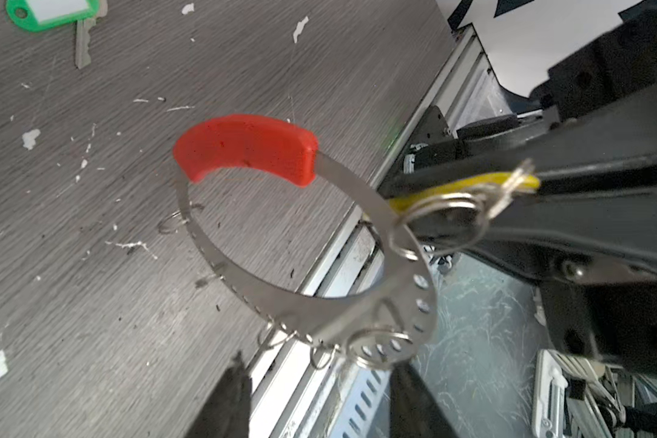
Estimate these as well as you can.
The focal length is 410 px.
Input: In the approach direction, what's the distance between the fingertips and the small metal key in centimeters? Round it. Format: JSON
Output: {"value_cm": 20}
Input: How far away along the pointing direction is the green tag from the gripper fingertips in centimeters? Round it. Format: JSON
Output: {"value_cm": 19}
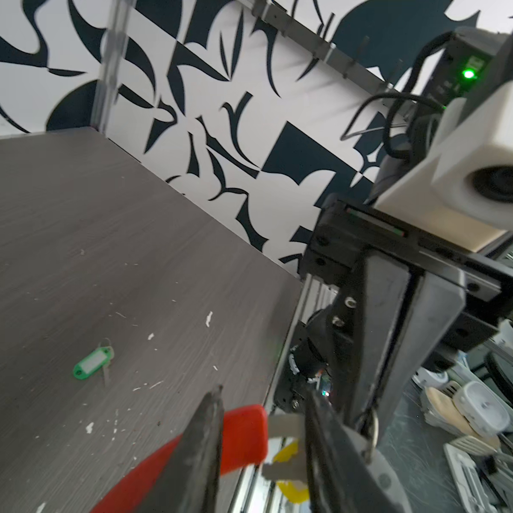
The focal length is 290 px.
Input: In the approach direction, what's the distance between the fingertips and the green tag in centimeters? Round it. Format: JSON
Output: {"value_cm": 23}
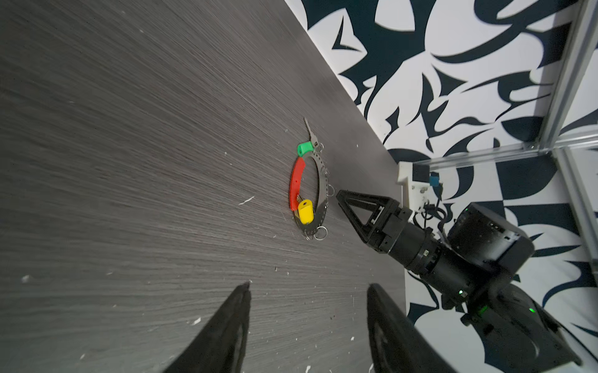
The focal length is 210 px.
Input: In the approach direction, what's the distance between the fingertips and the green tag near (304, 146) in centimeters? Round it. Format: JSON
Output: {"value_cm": 27}
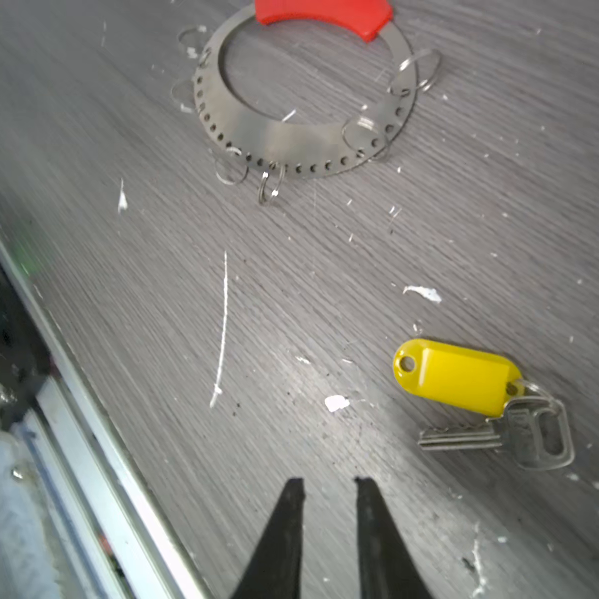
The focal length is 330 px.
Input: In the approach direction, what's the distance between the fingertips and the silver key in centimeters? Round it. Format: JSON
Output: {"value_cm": 3}
